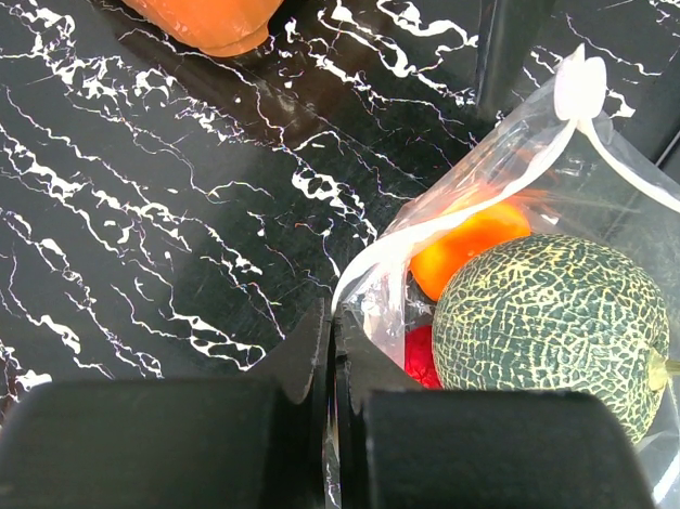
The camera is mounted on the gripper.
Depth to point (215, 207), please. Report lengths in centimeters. 38.0
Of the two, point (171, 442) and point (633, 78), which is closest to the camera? point (171, 442)
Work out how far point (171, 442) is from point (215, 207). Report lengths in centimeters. 36.7
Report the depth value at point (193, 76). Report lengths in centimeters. 39.8
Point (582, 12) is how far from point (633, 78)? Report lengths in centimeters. 7.0
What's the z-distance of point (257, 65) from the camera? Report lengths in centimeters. 38.9
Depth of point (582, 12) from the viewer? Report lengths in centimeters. 34.8
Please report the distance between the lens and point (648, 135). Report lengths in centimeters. 33.1
